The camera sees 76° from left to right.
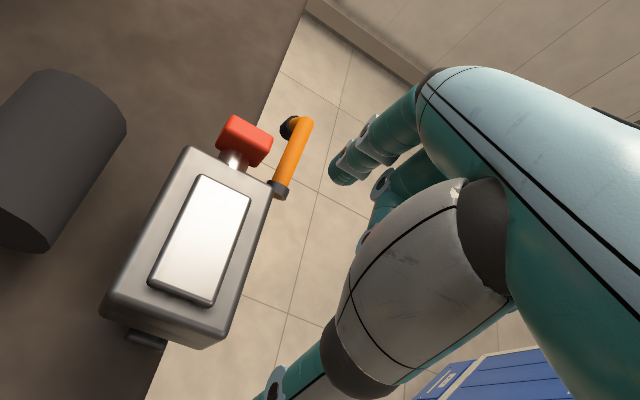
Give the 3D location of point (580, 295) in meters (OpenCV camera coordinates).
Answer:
(0.039, 0.014, 0.061)

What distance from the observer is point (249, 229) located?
12.05 inches

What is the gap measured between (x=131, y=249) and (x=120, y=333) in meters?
0.090

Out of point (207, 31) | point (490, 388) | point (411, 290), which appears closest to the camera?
point (411, 290)

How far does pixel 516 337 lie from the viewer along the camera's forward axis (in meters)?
1.672

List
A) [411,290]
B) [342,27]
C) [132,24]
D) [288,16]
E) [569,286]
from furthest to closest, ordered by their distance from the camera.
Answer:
[342,27]
[288,16]
[132,24]
[411,290]
[569,286]

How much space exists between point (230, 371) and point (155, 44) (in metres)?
0.846

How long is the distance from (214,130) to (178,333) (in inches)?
9.02

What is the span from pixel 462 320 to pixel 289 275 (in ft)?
3.849

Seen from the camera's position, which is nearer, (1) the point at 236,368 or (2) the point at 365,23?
(1) the point at 236,368

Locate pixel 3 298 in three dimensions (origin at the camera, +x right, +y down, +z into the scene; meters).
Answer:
(-0.217, 0.067, 0.279)

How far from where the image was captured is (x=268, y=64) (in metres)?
0.518

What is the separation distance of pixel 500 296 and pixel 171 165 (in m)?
0.355

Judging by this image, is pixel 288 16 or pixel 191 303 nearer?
pixel 191 303

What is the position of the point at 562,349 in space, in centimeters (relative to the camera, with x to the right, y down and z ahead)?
(3.8, 2.4, 6.5)

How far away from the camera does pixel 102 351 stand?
296 millimetres

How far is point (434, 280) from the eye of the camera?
8.7cm

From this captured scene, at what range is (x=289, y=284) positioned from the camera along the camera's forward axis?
1.225 m

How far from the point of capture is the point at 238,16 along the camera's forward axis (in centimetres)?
52.7

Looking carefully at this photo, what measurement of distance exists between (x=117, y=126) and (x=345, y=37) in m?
1.715

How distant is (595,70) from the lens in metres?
1.806

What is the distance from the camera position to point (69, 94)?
0.937ft

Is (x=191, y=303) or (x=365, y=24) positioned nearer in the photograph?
(x=191, y=303)
